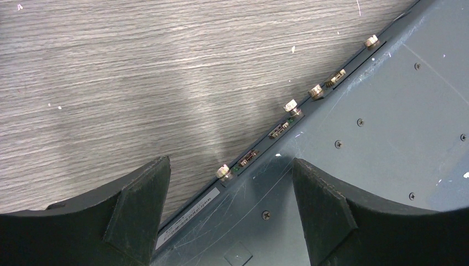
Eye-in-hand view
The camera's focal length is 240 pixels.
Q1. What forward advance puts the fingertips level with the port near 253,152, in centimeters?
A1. 1.6 cm

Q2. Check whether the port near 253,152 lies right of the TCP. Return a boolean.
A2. true

